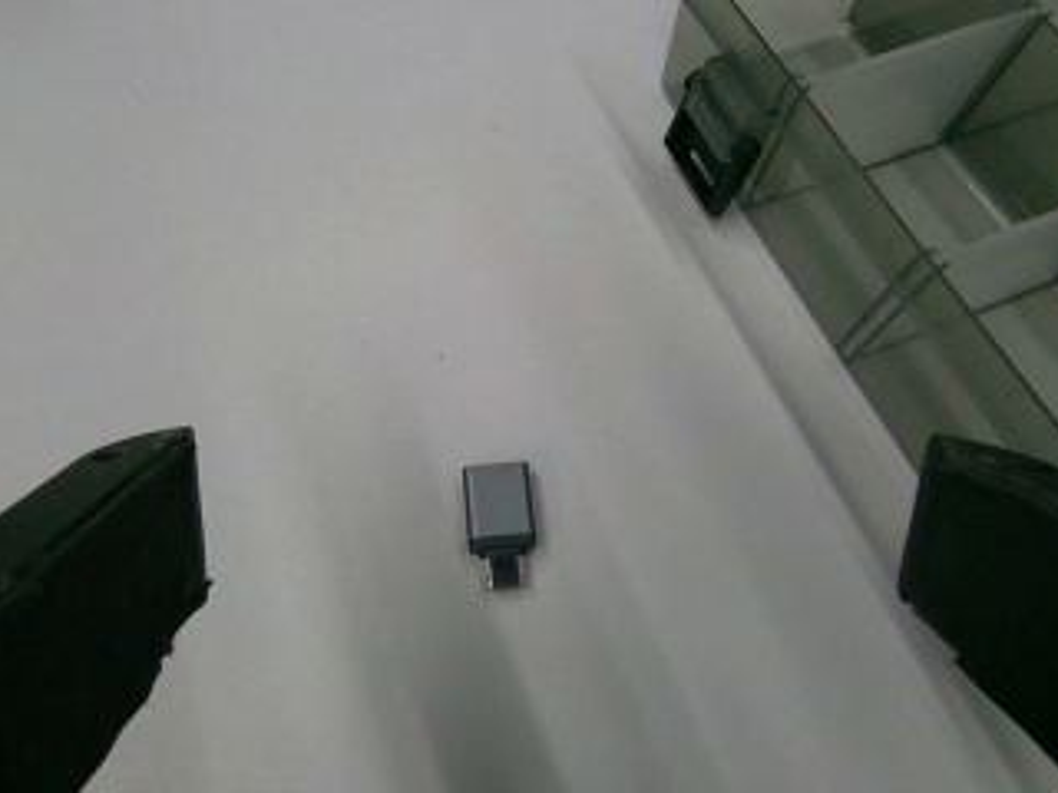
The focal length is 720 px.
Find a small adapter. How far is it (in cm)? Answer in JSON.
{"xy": [500, 530], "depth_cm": 14.9}
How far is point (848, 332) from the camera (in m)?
0.164
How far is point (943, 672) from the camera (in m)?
0.143
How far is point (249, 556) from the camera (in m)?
0.157
